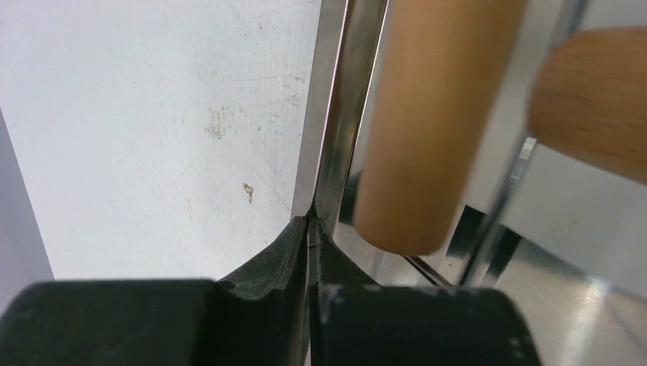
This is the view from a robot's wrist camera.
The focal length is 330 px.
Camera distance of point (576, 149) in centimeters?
7.8 centimeters

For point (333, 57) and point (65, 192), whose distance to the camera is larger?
Point (65, 192)

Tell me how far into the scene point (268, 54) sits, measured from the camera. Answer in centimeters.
14.3 centimeters

